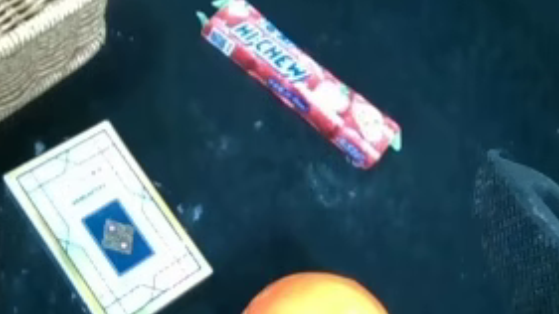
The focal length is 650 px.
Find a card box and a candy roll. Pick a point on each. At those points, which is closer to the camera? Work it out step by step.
Card box: pixel (106, 227), depth ≈ 31.1 cm
Candy roll: pixel (301, 56), depth ≈ 36.3 cm
Depths: 31.1 < 36.3
Closer: card box
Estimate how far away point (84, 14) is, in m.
0.303
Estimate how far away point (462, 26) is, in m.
0.423
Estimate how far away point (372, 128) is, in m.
0.359
